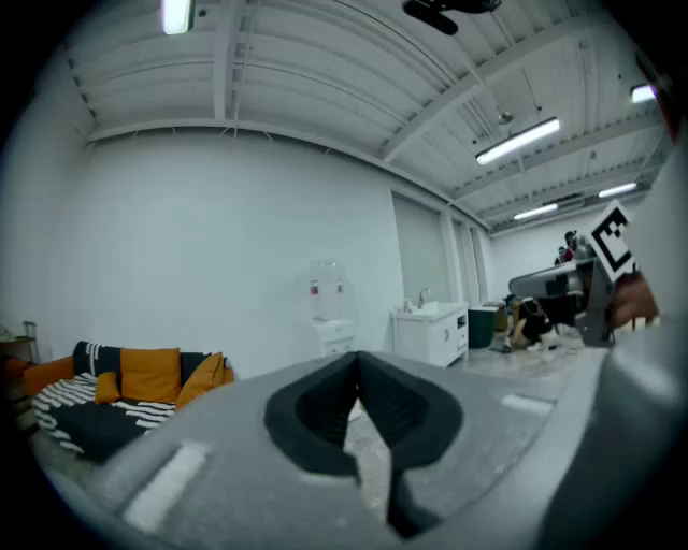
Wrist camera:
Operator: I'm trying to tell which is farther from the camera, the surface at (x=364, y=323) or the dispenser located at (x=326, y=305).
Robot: The surface at (x=364, y=323)
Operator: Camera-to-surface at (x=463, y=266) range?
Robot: 3.70 meters
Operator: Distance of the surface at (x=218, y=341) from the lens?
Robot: 1.06 meters
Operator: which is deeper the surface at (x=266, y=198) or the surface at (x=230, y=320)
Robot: The surface at (x=266, y=198)
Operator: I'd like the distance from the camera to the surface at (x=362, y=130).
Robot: 1.71 meters
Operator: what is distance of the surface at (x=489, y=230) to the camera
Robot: 4.59 meters
